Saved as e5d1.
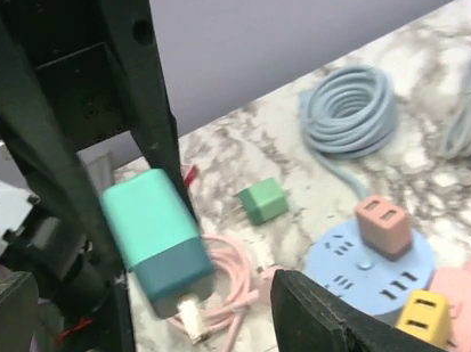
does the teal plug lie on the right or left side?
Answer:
left
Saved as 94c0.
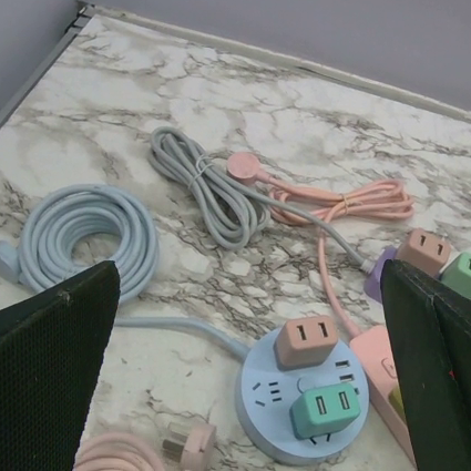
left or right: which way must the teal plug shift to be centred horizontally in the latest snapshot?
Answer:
left
